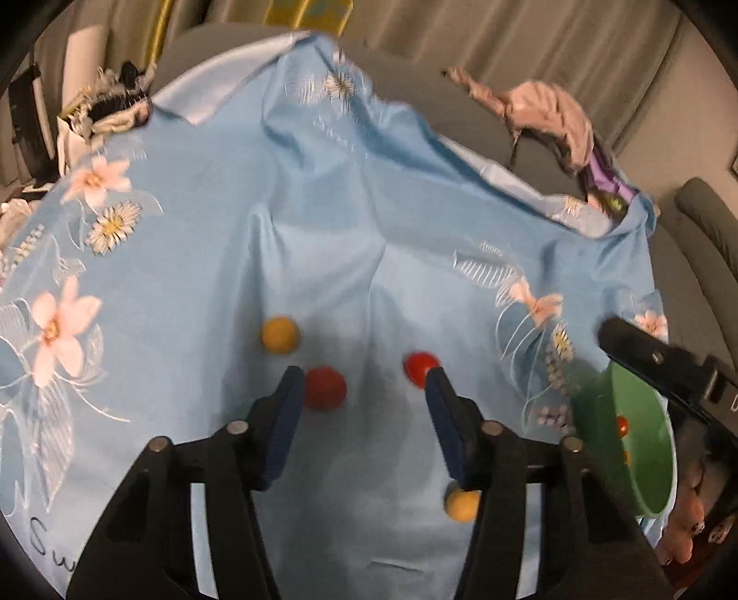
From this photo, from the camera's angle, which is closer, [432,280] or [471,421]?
[471,421]

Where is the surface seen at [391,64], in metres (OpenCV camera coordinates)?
(0.041, -0.450, 0.396)

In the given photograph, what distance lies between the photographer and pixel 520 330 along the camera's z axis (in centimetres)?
26.6

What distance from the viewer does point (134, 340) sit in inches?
5.59

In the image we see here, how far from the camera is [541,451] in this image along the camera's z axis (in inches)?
2.64

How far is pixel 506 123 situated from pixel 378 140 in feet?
1.014

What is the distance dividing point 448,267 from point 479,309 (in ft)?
0.182

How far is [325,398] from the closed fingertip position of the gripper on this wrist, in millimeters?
46

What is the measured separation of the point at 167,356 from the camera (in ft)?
0.488

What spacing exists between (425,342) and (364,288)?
69 millimetres

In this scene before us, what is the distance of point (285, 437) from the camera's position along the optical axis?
8.2cm

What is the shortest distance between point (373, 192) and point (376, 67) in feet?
0.903

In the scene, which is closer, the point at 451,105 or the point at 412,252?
the point at 412,252

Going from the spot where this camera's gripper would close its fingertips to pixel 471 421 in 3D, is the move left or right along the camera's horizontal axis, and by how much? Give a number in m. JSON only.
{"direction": "right", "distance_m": 0.032}

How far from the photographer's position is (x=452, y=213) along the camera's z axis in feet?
1.358

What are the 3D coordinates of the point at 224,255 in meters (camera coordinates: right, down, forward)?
(-0.122, -0.039, 0.213)

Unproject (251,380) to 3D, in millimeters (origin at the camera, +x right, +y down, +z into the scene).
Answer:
(-69, 45, 150)

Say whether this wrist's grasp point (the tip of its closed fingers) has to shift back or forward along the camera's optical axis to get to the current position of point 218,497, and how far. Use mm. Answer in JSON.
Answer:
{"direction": "back", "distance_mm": 84}

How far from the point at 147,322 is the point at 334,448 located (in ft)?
0.506

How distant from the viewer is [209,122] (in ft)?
1.164

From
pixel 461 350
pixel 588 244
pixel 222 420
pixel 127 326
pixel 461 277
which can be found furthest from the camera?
pixel 588 244

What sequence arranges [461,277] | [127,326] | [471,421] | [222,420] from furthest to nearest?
[461,277] > [127,326] > [222,420] > [471,421]

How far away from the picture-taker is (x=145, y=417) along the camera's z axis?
0.393ft

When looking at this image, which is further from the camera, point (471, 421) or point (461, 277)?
point (461, 277)

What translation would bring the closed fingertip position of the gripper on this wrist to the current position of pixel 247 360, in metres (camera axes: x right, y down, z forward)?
(-0.072, -0.001, 0.023)

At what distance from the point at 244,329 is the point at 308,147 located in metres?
0.259

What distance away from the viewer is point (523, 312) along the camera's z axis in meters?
0.275
